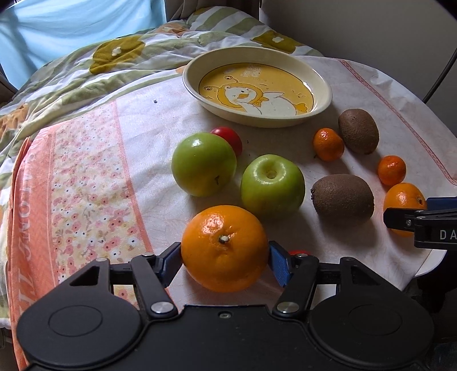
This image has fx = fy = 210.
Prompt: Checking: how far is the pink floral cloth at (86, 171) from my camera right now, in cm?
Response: 21.1 cm.

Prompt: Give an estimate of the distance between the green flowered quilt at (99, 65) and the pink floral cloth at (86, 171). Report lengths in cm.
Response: 76.9 cm.

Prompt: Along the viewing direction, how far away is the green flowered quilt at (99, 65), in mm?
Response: 647 mm.

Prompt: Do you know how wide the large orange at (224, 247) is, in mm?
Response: 57 mm.

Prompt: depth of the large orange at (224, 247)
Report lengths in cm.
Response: 12.8 cm.

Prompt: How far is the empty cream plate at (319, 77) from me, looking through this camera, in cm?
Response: 25.7 cm.

